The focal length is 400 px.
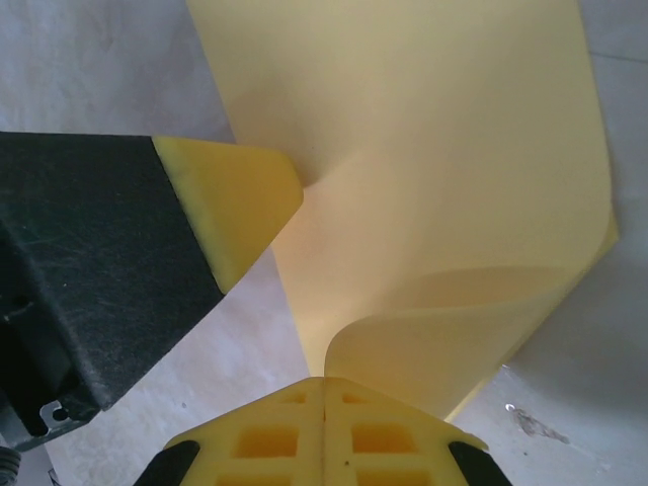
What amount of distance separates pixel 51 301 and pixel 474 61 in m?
0.092

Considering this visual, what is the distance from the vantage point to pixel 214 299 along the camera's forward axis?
0.253ft

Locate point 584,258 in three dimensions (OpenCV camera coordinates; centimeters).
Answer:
(5.3, 0.2, 8.1)

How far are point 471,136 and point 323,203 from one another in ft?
0.153

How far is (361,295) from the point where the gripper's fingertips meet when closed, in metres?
0.035

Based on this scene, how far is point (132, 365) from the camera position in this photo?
0.070 metres

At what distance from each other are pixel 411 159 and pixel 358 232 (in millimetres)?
26

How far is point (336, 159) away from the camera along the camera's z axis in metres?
0.112

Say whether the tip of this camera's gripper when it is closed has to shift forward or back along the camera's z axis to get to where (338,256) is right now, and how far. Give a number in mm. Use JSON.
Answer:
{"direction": "forward", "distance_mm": 27}

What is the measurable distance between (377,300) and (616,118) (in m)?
0.070

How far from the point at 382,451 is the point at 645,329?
5.7cm

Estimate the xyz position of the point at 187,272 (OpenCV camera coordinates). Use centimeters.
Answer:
(-2.6, 0.5, 7.4)

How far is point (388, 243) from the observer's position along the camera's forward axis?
4.28 inches

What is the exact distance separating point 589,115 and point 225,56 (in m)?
0.104

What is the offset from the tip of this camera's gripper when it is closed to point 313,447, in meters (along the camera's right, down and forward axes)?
(-0.002, -0.004, -0.031)

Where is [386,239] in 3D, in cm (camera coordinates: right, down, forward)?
(1.7, -0.2, 10.9)

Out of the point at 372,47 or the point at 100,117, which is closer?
the point at 372,47

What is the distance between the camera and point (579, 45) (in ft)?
0.237

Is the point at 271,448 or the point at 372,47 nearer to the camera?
the point at 271,448

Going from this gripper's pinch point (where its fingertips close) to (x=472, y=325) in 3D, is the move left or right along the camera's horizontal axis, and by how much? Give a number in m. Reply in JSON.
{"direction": "right", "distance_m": 0.033}

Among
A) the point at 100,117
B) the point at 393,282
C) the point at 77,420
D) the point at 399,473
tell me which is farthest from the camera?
the point at 100,117

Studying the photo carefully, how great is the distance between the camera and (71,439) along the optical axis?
0.402 meters

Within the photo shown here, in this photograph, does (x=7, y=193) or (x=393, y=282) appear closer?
(x=7, y=193)

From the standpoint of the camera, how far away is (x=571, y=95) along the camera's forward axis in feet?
0.246

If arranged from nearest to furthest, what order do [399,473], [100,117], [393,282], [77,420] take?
[399,473]
[77,420]
[393,282]
[100,117]

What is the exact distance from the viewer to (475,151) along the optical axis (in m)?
0.088

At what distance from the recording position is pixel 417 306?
108 millimetres
